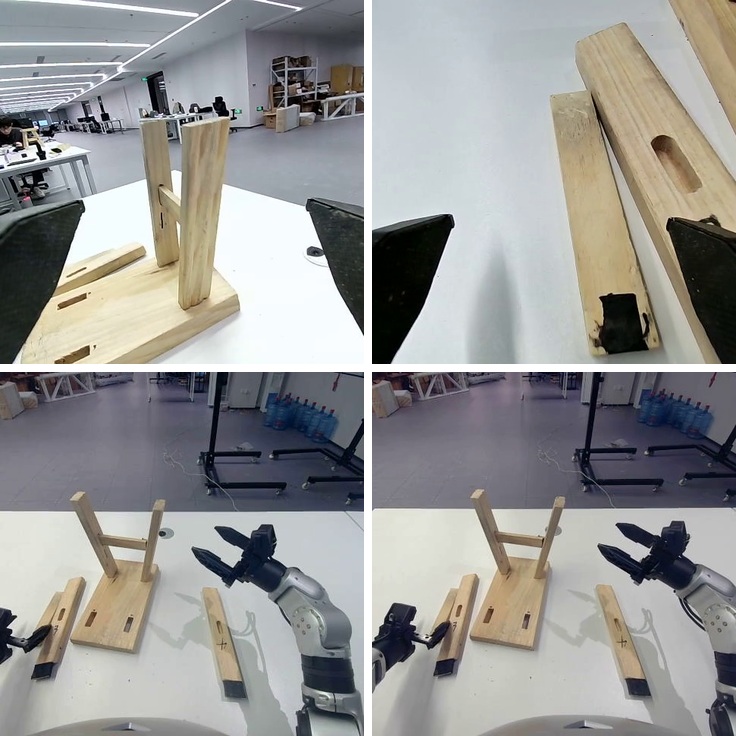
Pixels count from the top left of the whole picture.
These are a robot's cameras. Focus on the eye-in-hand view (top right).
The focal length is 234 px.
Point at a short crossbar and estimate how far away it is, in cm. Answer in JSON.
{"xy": [593, 233], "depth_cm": 10.2}
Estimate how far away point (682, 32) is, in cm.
17.6
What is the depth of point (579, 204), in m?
0.109
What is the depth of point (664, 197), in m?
0.098
